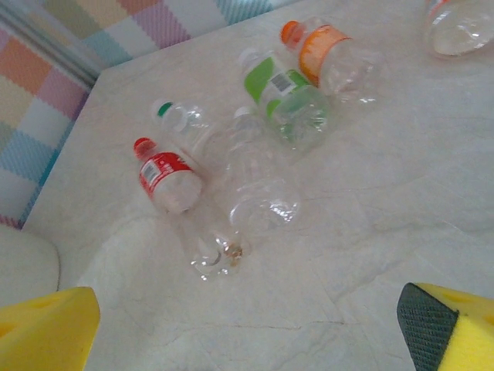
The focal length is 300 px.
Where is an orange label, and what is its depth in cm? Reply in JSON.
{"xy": [326, 36], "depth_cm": 30.2}
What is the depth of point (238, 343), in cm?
27.6
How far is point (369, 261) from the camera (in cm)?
25.0
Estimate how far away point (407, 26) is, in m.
0.329
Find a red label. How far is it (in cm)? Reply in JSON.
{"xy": [164, 164], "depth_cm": 34.8}
